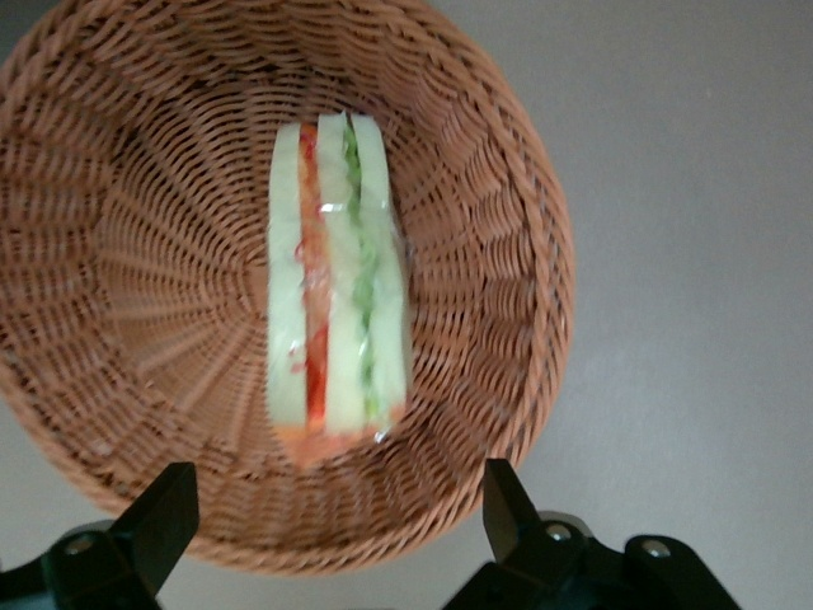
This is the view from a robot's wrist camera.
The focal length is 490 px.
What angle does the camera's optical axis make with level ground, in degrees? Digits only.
78

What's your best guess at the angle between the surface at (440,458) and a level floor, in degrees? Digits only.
55

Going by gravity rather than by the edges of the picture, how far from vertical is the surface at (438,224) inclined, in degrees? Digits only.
82

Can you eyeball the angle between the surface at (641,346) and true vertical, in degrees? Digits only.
90

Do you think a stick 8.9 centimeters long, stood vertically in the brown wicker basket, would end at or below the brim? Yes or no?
no

